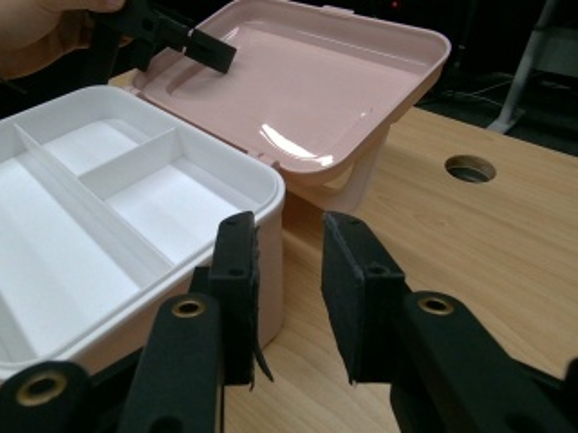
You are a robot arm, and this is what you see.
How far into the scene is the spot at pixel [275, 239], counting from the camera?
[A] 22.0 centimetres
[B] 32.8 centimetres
A
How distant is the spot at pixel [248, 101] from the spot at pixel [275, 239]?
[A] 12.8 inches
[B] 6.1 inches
B
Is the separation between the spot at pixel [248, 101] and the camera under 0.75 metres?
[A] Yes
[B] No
A
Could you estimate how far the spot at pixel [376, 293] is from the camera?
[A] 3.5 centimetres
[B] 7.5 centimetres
B
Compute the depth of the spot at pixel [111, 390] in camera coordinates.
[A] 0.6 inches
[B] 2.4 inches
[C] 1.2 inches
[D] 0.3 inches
B
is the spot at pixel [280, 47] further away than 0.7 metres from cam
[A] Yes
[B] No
B
